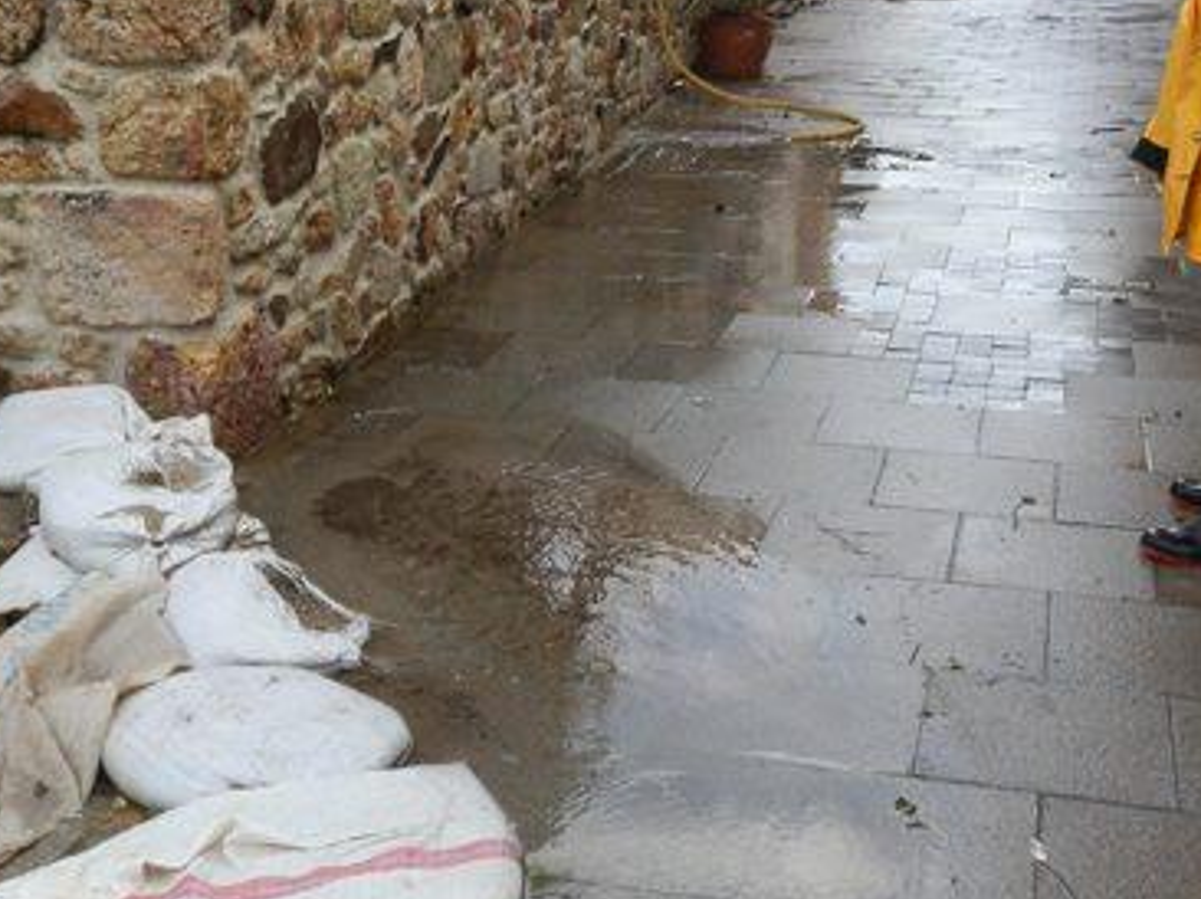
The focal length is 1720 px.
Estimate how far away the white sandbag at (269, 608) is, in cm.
329.3
